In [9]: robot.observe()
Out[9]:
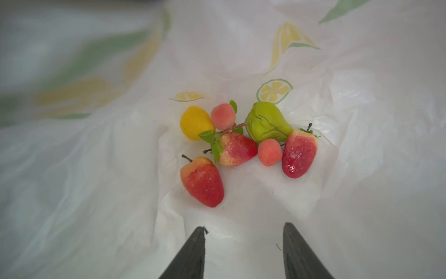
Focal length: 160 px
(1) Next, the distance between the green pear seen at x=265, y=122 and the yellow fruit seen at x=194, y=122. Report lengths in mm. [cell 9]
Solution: 111
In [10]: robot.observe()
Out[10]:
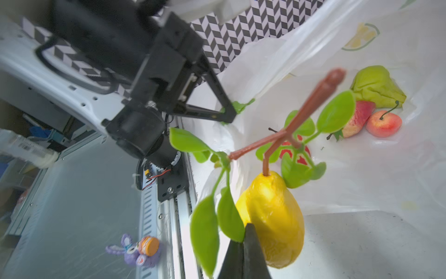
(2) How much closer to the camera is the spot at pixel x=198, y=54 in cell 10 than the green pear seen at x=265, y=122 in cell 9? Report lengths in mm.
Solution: 117
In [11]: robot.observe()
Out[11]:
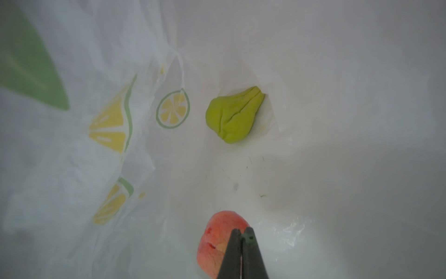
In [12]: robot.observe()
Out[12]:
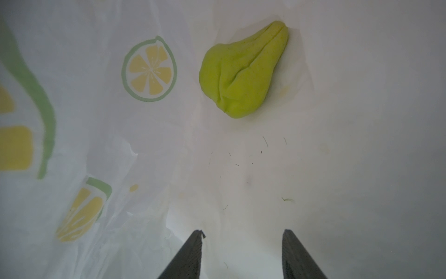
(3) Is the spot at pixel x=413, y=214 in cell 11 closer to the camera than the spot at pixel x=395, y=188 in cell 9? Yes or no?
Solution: Yes.
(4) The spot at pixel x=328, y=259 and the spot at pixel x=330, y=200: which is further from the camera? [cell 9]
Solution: spot at pixel x=330, y=200
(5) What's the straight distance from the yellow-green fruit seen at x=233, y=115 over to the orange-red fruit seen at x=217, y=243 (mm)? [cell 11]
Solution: 119
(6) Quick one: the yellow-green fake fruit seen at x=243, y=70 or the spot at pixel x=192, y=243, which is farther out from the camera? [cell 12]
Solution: yellow-green fake fruit seen at x=243, y=70
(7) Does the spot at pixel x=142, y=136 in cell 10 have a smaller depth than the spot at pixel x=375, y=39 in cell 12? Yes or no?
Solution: No.
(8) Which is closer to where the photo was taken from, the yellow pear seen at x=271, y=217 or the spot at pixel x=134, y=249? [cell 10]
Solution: yellow pear seen at x=271, y=217
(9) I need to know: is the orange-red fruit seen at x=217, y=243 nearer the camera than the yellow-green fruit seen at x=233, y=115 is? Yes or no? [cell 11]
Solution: Yes.
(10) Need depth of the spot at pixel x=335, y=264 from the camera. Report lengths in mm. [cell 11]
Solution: 120
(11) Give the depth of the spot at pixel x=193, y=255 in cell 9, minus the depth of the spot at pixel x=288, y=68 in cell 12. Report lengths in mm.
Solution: -48
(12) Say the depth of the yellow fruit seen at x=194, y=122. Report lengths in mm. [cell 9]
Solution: 244
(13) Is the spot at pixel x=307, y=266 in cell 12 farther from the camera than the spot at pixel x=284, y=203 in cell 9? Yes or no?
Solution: No.
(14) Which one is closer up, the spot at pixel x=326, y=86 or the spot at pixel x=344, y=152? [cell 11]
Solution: spot at pixel x=344, y=152
